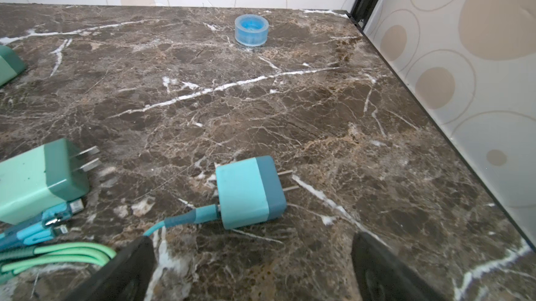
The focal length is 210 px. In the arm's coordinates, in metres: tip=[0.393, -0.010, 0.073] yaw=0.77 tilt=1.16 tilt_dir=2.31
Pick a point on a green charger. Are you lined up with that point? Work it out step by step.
Green charger: pixel (39, 179)
Spot straight below the gripper: (244, 265)
Offset right in the picture ≈ -0.139 m
Offset up in the picture ≈ 0.043 m
Picture right, in the arm's axes = (cos(yaw), sin(yaw)) = (cos(0.77), sin(0.77)) = (0.718, 0.696)
Picture up, in the arm's axes = (-sin(yaw), cos(yaw)) = (-0.696, 0.718)
Move = offset right × picture right + offset up × picture up = -0.139 × (0.718, 0.696) + 0.043 × (-0.696, 0.718) = (-0.130, -0.066) m
Target = tip + move = (0.393, -0.010) + (-0.130, -0.066) = (0.263, -0.076) m
Distance to move = √((-0.130)² + (-0.066)²) = 0.146 m
Lined up (within 0.02 m)? 0.146 ≥ 0.02, so no
